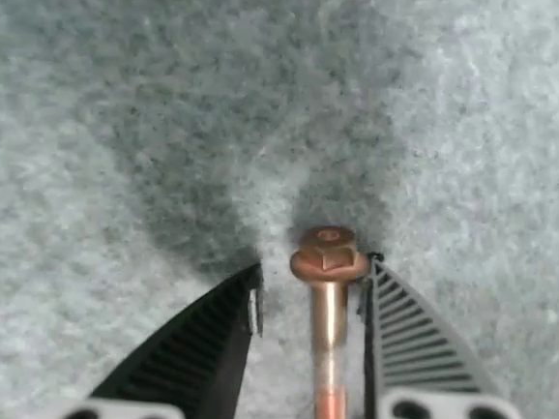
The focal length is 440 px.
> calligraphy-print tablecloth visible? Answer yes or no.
No.
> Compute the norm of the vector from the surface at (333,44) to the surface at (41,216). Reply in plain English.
About 8.2 cm apart.
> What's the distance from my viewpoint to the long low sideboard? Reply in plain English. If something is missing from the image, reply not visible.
not visible
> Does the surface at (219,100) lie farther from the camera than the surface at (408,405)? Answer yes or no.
Yes.
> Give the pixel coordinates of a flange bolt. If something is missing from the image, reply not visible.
(327,315)
